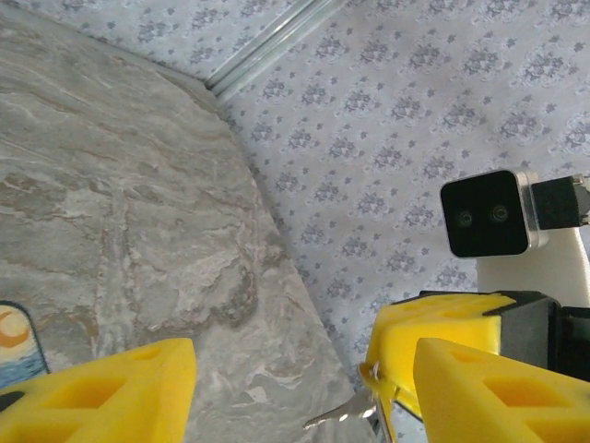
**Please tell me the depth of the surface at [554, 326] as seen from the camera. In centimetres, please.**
Roughly 14.7 centimetres.

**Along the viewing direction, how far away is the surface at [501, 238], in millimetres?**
Estimated at 176 millimetres.

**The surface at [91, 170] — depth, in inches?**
Somewhere near 15.3 inches.

